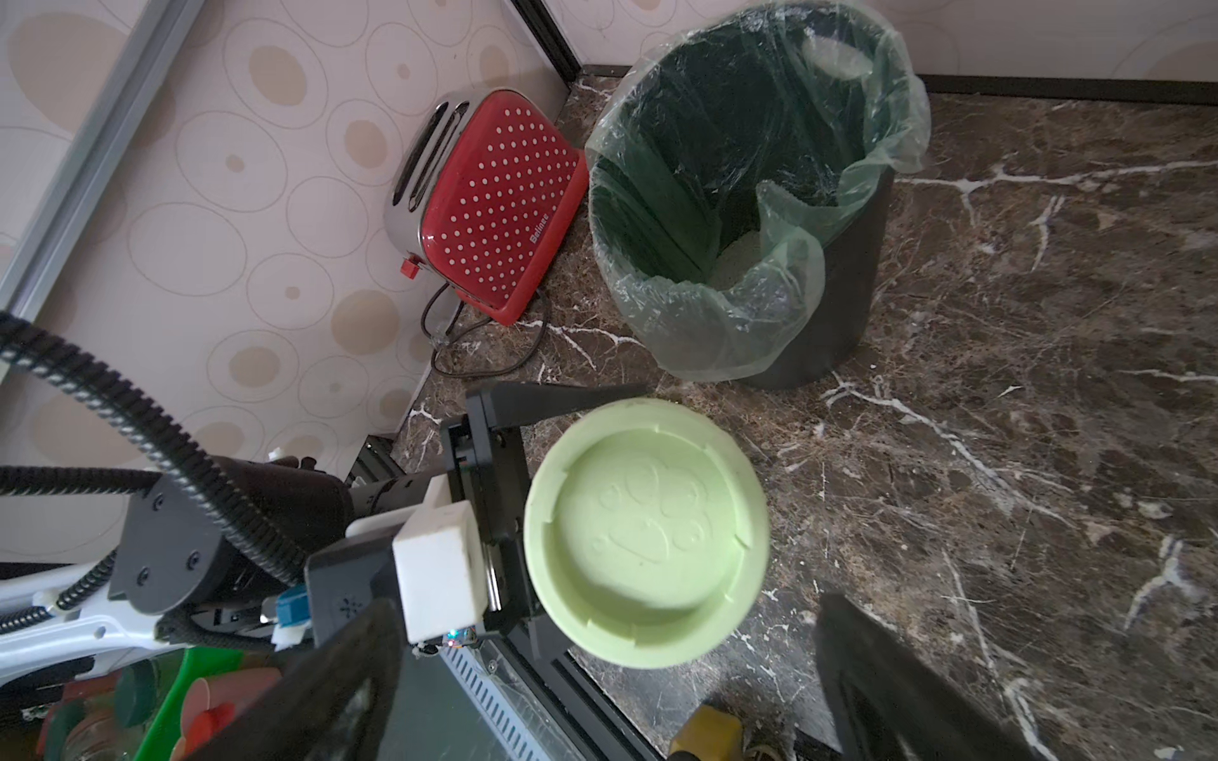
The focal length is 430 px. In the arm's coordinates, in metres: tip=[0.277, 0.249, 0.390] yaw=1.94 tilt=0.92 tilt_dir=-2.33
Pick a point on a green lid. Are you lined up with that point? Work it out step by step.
Green lid: at (644, 508)
Going straight down, the gripper lands at: (684, 597)
Error right in the image ≈ -0.009 m
Error up in the image ≈ 0.025 m
Image right, in the arm's axes = (cos(yaw), sin(yaw)) = (cos(1.94), sin(1.94)) = (-0.361, 0.933)
Image up, in the arm's axes = (-sin(yaw), cos(yaw)) = (-0.933, -0.361)
Move = error right × image right + error up × image up = -0.009 × (-0.361, 0.933) + 0.025 × (-0.933, -0.361) = (-0.020, -0.017) m
New position = tip + move = (0.277, 0.249) + (-0.020, -0.017) = (0.257, 0.232) m
Distance to move = √((-0.020)² + (-0.017)²) = 0.026 m
Lined up (within 0.02 m)? 0.026 ≥ 0.02, so no
